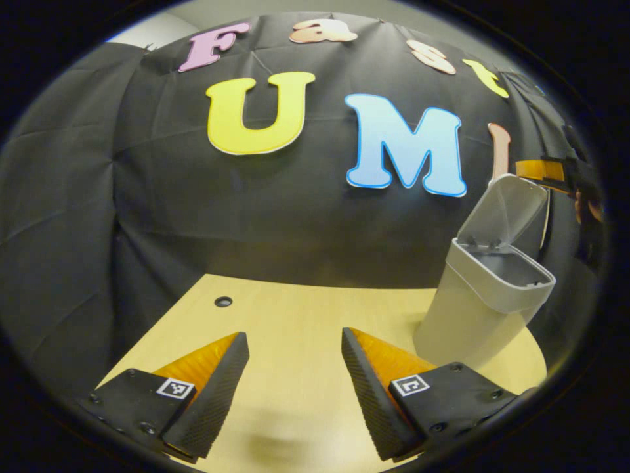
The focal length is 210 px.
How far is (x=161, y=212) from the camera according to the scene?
0.583m

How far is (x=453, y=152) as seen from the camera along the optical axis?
1.645 feet

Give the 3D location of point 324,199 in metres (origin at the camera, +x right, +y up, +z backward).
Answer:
(0.027, 0.116, -0.570)

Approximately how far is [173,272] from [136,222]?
0.915 ft

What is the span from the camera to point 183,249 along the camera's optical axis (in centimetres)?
63.1

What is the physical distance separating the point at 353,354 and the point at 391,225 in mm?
532

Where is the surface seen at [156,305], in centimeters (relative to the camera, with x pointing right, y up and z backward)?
(-68.2, -34.3, -67.3)

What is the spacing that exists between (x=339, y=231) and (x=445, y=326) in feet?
1.318

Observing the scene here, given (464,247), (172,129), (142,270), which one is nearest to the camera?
(464,247)

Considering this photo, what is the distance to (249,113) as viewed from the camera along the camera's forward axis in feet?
1.603

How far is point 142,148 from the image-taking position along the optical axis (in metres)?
0.497

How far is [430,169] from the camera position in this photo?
0.522 metres

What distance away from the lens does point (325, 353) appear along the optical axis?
1.334 ft

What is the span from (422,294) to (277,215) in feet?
1.867

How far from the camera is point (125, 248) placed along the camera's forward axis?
1.996ft

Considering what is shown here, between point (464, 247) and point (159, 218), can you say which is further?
point (159, 218)

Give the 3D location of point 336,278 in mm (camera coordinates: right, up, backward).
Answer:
(70, -152, -654)

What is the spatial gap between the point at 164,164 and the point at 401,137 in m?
0.748

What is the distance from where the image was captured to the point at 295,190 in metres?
0.563

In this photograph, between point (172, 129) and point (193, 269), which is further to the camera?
point (193, 269)

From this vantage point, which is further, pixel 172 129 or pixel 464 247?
pixel 172 129

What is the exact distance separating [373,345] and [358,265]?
0.533 m

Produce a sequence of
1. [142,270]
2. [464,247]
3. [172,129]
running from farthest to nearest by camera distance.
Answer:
[142,270] → [172,129] → [464,247]
